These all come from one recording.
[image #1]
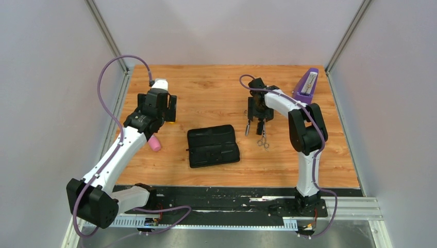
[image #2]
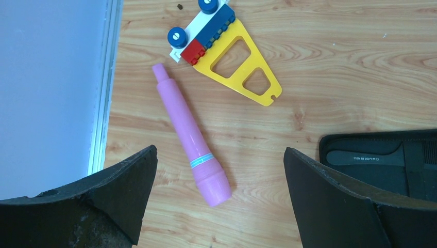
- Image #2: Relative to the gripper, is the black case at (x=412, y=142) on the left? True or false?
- False
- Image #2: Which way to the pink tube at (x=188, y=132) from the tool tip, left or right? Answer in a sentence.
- Measured against the claw, the pink tube at (x=188, y=132) lies left.
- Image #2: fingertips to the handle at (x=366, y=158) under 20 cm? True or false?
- False
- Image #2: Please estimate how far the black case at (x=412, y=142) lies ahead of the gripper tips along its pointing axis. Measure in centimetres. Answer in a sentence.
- Counting only the direction the gripper points, the black case at (x=412, y=142) is ahead of the jaw tips by 8.0 cm.
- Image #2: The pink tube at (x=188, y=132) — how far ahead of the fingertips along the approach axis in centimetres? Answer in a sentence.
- Looking down the gripper's axis, the fingertips are behind the pink tube at (x=188, y=132) by 11.7 cm.
